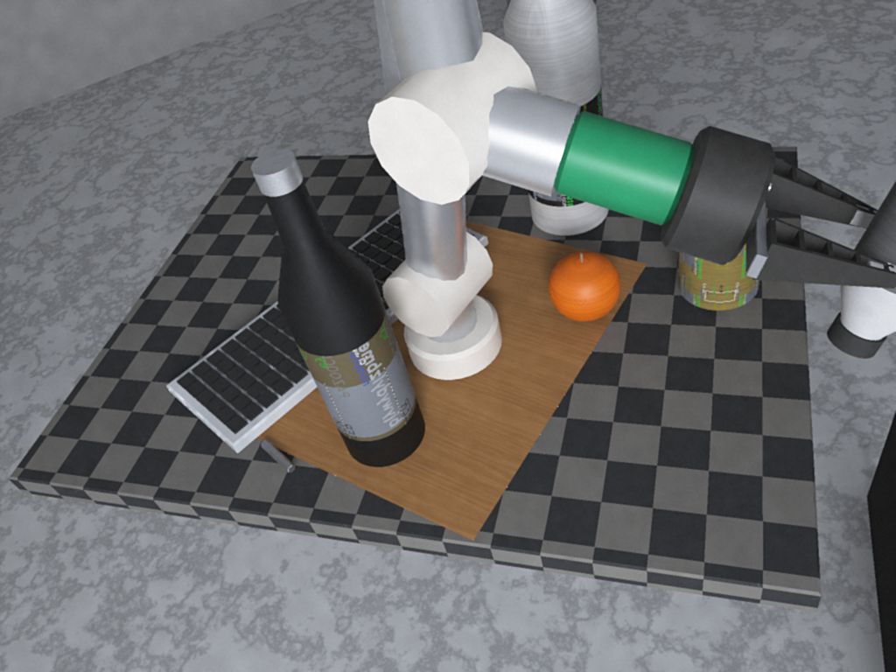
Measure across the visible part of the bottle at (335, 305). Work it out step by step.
Physical size: about 7.3 cm
Edges: (288, 328), (376, 286)
Apparent size = sqrt((376 - 288)^2 + (328 - 286)^2) = 98 px
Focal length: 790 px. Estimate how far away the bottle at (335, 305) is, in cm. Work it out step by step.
Distance from the camera = focal length * physical size / apparent size = 790 * 7.3 / 98 = 58.8 cm
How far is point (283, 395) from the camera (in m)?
0.773
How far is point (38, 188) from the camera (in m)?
2.723
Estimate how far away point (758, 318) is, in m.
0.742
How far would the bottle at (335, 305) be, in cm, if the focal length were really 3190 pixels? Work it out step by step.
Distance from the camera = focal length * physical size / apparent size = 3190 * 7.3 / 98 = 237.6 cm
